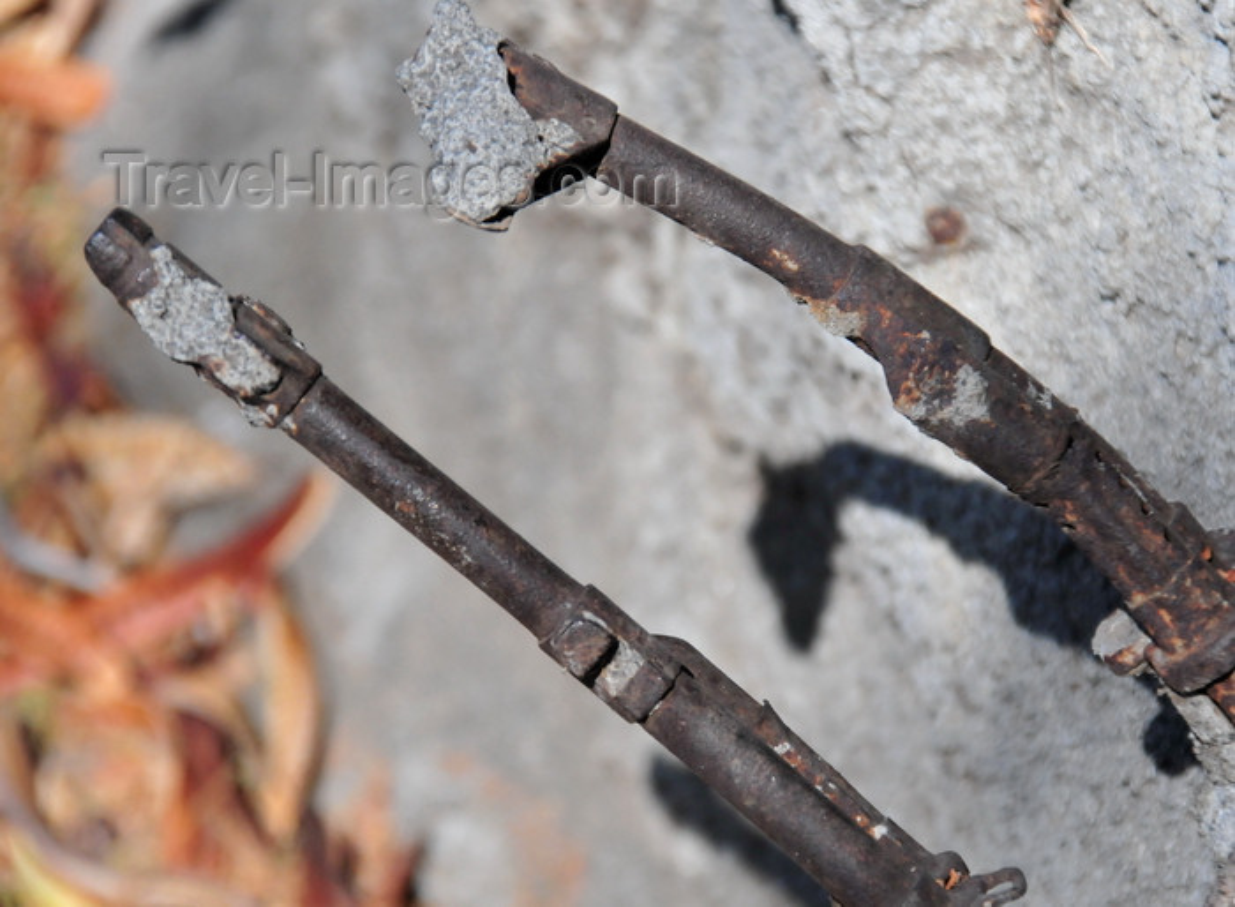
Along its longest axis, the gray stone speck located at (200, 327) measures 1.8 inches.
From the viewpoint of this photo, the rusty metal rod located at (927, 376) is 18.2 inches away.
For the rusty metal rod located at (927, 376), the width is 1.1 inches.
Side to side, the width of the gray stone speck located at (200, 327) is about 0.8 inches.
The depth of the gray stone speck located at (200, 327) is 18.5 inches.
